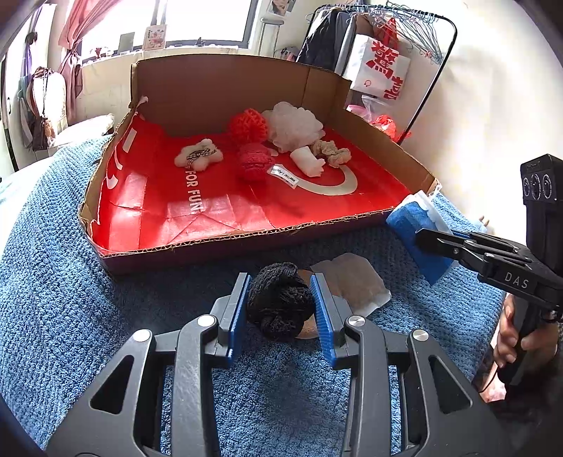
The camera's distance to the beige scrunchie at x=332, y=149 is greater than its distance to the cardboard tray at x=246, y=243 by 180mm.
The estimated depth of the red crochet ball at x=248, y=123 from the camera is 264mm.
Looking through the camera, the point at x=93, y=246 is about 95mm away.
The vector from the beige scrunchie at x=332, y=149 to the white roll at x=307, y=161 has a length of 73mm.
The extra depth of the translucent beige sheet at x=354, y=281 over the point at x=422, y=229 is 25mm.
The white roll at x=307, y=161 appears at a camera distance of 277mm.
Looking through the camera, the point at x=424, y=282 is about 187mm away.
